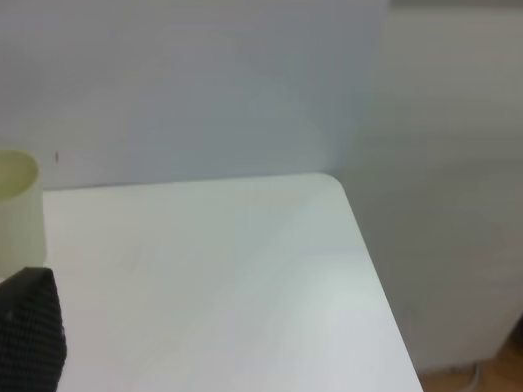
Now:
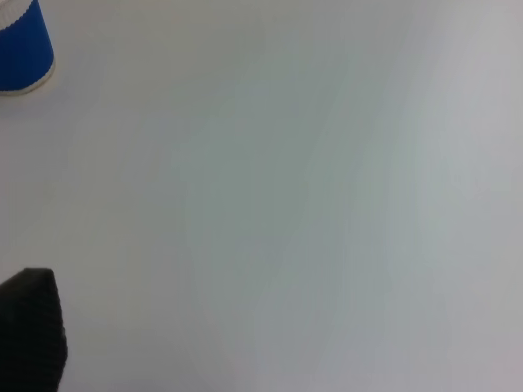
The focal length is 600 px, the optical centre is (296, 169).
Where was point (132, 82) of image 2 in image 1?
out of view
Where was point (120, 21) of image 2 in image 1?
out of view
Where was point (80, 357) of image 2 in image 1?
out of view
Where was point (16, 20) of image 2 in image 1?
out of view
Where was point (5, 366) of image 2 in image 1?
on the gripper
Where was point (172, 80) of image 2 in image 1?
out of view
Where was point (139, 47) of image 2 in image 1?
hidden
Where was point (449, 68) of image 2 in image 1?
[311, 388]
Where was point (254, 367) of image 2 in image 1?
out of view
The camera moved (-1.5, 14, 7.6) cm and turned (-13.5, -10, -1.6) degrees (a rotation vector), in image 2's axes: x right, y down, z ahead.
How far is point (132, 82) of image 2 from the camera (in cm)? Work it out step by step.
Same point in image 1: out of view, so can't triangulate
Estimated depth ~ 45.0 cm
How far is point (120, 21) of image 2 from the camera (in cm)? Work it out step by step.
Same point in image 1: out of view, so can't triangulate
Estimated depth ~ 49.0 cm
